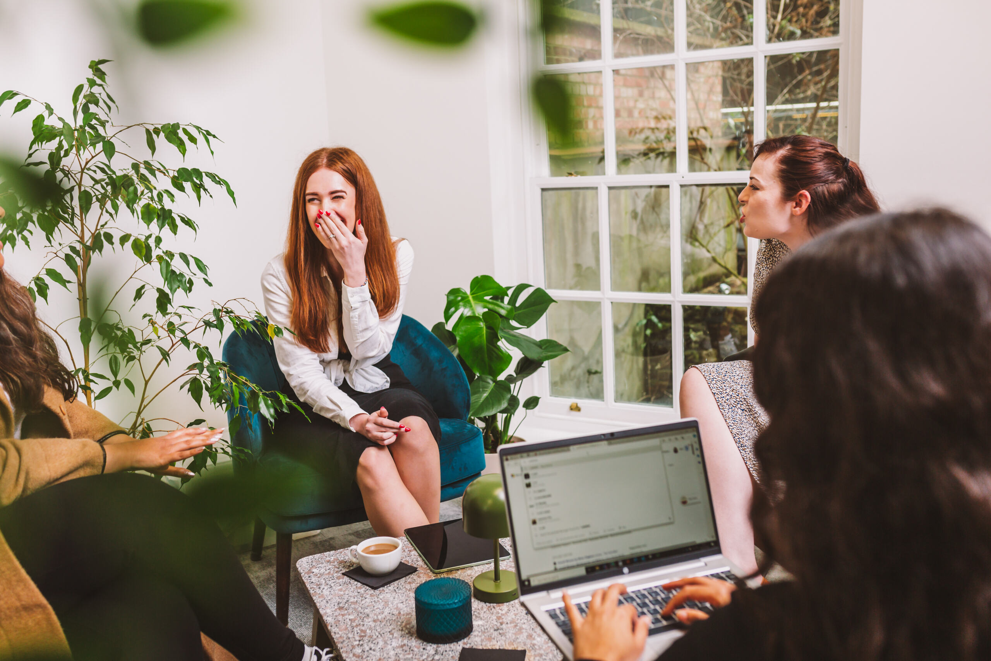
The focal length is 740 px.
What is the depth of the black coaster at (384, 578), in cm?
143.6
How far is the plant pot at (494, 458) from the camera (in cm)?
253.9
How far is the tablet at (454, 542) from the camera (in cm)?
153.9
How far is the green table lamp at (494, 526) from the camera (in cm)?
133.2
